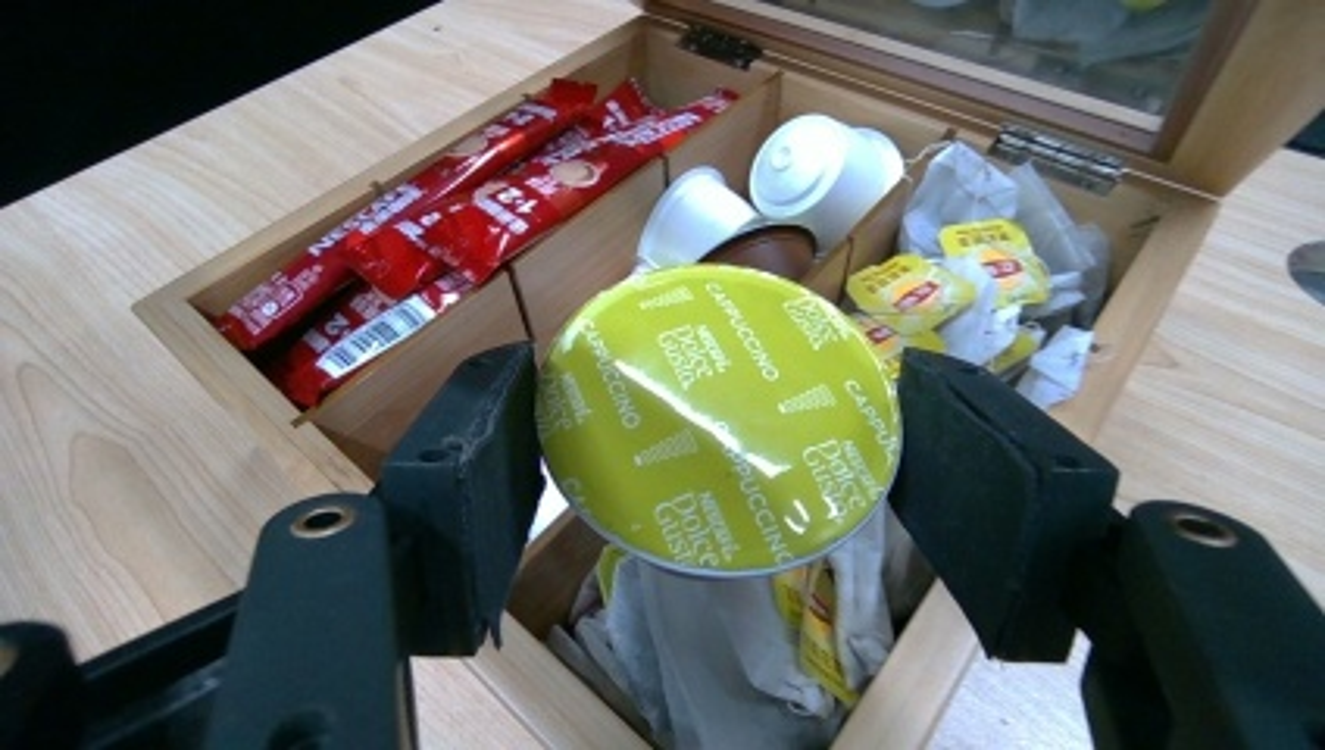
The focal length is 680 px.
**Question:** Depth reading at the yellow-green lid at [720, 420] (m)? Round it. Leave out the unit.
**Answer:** 0.08

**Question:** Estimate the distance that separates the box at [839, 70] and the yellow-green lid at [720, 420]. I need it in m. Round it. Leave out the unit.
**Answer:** 0.20

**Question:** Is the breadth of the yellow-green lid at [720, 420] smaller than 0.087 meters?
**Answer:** yes

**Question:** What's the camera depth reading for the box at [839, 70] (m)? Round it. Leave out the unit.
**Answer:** 0.24

